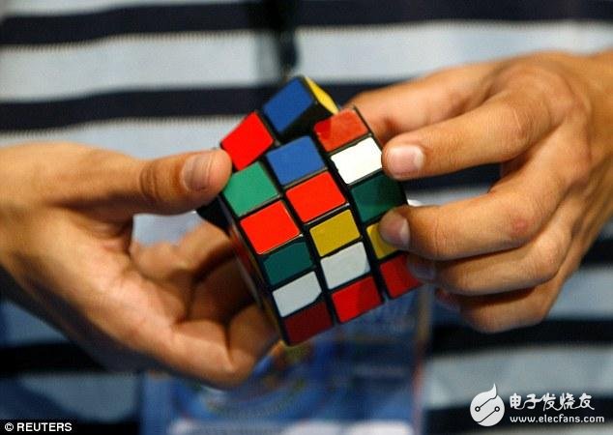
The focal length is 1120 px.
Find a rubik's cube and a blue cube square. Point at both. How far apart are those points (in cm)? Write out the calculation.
Rubik's cube: at (311, 212), depth ≈ 38.6 cm
Blue cube square: at (295, 160), depth ≈ 38.9 cm
Gap across the image ≈ 1.9 cm
Depth gap = 38.9 - 38.6 = 0.3 cm
Total distance = √(gap across the image² + depth gap²) = √(1.9² + 0.3²) = 1.9 cm
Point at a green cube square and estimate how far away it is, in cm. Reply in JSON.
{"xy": [248, 189], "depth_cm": 39.0}
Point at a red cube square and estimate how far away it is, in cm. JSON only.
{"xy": [315, 196], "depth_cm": 38.6}
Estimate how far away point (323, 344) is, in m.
0.479
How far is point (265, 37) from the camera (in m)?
0.501
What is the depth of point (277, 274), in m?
0.386
